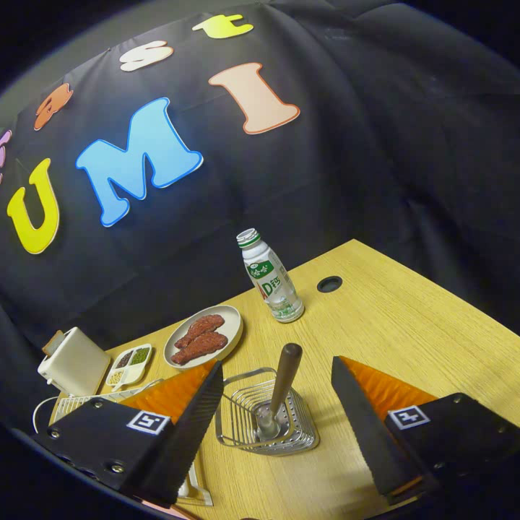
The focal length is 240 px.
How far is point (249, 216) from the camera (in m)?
0.589
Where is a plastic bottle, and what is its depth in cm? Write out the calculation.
Location: (271, 277)
Opposite edges: (253, 284), (284, 267)
Size in the image = sqrt((284 - 253)^2 + (284 - 267)^2) = 35 px
Physical size: about 6.3 cm
Distance = focal length * physical size / size in the image = 240 * 6.3 / 35 = 43.2 cm
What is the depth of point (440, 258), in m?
0.585
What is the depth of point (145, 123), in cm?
44.0
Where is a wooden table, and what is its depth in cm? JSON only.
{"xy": [424, 347], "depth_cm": 25.0}
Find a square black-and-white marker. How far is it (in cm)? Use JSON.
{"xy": [149, 422], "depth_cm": 5.9}
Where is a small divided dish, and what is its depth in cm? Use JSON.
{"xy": [130, 362], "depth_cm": 48.4}
